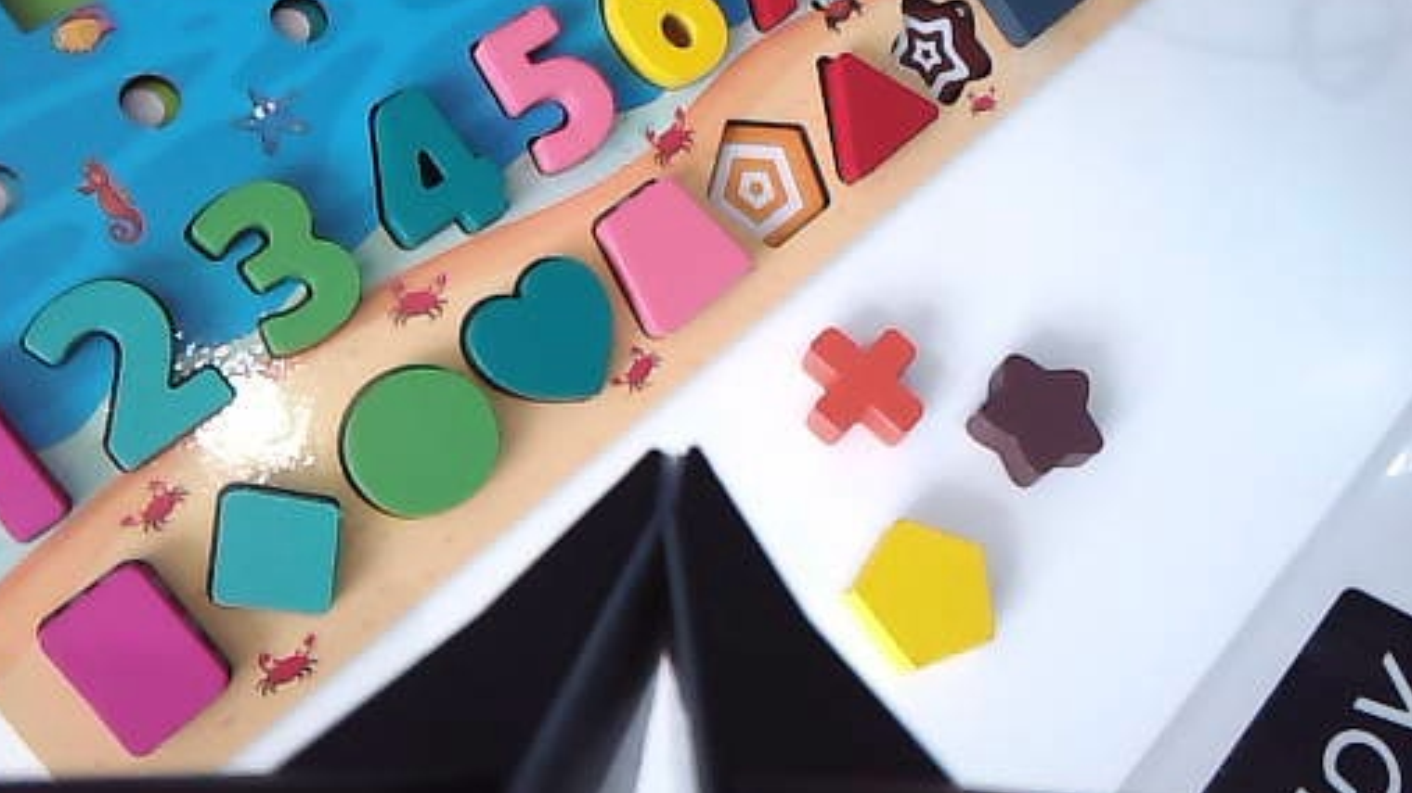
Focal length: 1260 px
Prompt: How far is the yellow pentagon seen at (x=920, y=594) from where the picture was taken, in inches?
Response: Roughly 11.8 in

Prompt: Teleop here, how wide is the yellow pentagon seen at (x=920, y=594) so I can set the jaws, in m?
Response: Roughly 0.034 m

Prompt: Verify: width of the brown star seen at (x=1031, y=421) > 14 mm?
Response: Yes

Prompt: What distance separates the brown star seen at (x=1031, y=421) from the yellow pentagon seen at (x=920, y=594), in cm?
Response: Roughly 5.6 cm

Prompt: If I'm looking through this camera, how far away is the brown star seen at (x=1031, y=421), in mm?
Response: Roughly 325 mm

